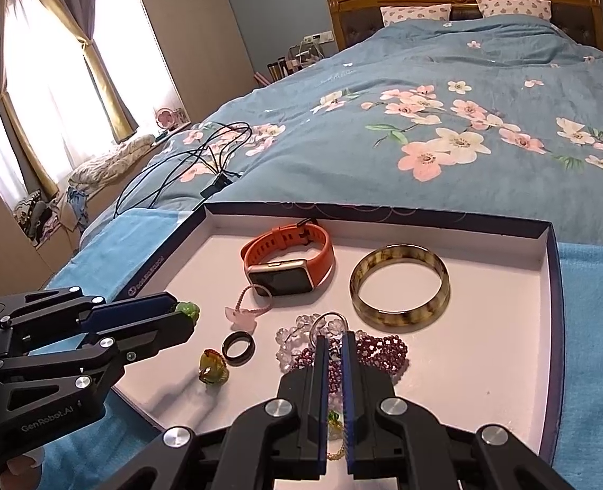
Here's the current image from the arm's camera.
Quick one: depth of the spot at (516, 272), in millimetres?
Looks like 174 mm.

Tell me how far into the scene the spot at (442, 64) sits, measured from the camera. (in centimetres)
The camera is 83 cm from the spot at (442, 64).

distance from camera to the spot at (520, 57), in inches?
It's 37 in away.

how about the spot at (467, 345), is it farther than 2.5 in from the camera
Yes.

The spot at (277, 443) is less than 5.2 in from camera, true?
Yes.

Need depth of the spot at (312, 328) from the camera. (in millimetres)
That's 188 mm.

